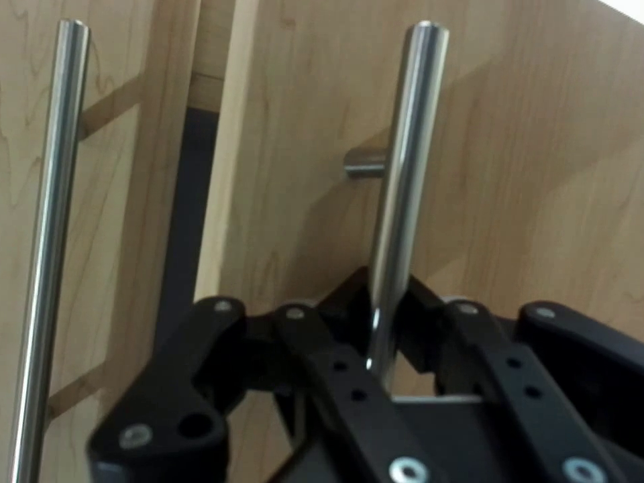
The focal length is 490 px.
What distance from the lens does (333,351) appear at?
103 mm

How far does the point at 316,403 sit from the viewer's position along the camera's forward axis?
0.094 meters

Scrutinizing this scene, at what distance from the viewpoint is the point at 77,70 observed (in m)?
0.184

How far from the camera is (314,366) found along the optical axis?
0.100 m

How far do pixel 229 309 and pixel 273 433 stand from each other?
3.2 centimetres

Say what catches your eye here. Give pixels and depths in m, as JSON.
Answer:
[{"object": "vertical steel bar handle", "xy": [409, 141], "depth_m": 0.135}]

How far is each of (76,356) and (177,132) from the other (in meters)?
0.116

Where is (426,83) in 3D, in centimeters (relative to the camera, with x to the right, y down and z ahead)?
(2.7, -4.2, 13.2)

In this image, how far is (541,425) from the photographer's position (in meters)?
0.080

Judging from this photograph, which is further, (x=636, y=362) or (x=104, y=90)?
(x=104, y=90)

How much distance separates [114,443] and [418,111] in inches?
4.15

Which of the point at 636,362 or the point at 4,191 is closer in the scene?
the point at 636,362

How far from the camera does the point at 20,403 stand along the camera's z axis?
0.634ft

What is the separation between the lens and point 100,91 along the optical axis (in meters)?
0.215

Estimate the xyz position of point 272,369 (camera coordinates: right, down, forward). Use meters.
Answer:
(-0.011, 0.028, 0.107)

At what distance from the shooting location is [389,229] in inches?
5.51

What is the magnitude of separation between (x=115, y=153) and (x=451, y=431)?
190mm

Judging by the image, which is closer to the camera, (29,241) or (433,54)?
(433,54)
